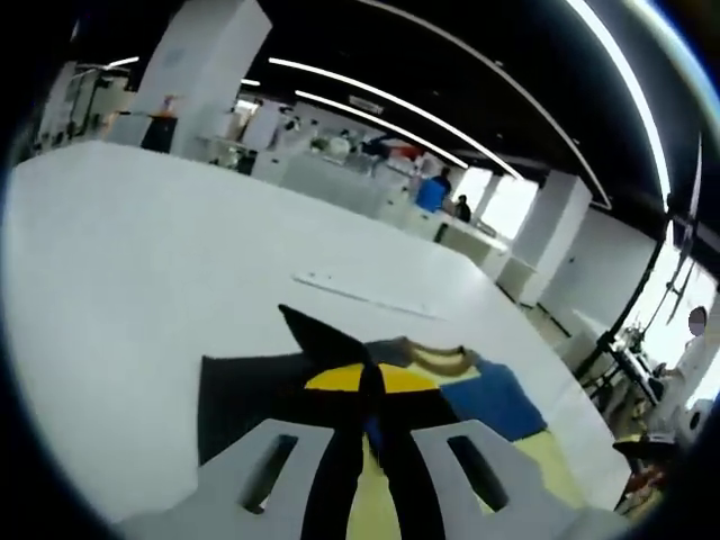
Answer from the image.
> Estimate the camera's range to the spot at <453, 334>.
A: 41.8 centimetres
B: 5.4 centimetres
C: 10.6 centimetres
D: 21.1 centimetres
A
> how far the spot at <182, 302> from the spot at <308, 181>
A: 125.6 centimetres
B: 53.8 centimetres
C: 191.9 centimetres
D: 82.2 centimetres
D
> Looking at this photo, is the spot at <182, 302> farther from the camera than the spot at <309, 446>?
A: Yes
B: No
A
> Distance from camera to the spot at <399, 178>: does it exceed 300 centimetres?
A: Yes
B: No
B
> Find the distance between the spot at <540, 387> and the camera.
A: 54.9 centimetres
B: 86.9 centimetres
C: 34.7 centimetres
C
